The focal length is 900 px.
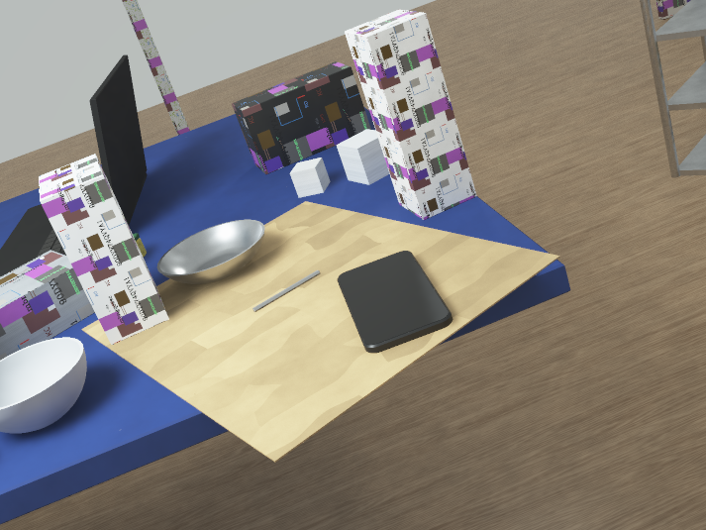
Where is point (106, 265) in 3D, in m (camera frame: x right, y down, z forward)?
(-0.240, 0.000, 0.875)

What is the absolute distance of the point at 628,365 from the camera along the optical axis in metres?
1.63

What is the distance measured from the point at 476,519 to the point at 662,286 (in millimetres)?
698

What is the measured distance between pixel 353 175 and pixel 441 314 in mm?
409

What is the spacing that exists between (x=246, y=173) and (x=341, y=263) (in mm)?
427

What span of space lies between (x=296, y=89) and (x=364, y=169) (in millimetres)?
217

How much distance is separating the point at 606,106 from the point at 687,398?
154.9cm

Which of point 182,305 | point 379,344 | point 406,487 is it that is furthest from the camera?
point 406,487

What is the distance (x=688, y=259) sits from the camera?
1884mm

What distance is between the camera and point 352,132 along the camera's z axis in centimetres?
127.4

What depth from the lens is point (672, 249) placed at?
1.94m

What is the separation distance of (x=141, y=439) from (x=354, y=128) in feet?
2.17

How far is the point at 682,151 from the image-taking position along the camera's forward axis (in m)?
2.37

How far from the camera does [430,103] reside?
90.0 centimetres

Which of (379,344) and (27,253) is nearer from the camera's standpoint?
(379,344)

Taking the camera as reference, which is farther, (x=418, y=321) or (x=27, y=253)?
(x=27, y=253)

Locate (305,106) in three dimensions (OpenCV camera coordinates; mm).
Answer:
(-66, -218, 1240)

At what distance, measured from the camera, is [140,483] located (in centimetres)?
177.8

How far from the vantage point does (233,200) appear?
1197 millimetres

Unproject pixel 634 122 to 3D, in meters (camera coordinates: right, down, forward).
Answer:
(0.827, -0.420, 2.654)

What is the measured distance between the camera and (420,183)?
92.4 centimetres

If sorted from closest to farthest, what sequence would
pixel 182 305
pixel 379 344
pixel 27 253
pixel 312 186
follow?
pixel 379 344
pixel 182 305
pixel 312 186
pixel 27 253
